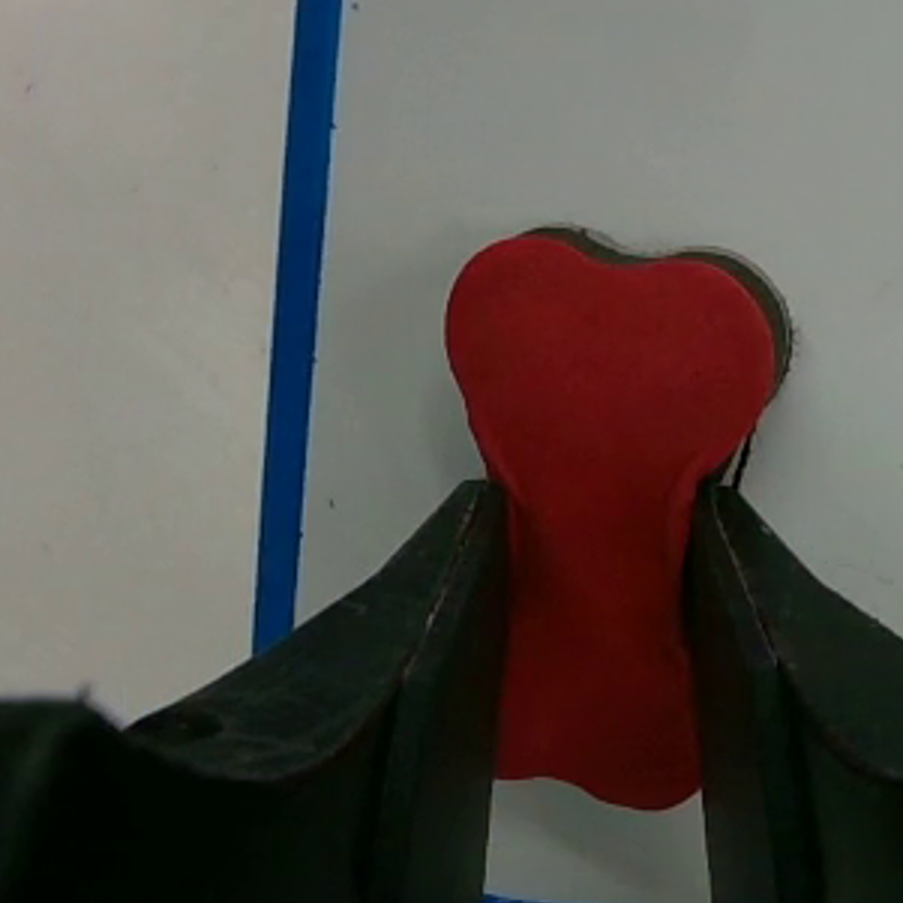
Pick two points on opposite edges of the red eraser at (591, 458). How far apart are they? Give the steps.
Physical span ≈ 6.4 cm
Endpoints: (524, 777), (635, 252)
Span in the image = √((635 - 524)² + (777 - 252)²) = 537 px
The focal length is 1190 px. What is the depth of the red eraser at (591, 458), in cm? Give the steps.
Distance from the camera = focal length × physical span / span in the image = 1190 × 6.4 / 537 = 14.2 cm
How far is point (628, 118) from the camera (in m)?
0.153
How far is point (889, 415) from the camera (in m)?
0.159
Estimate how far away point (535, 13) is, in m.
0.151
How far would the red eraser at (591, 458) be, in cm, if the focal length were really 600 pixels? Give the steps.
Distance from the camera = focal length × physical span / span in the image = 600 × 6.4 / 537 = 7.2 cm
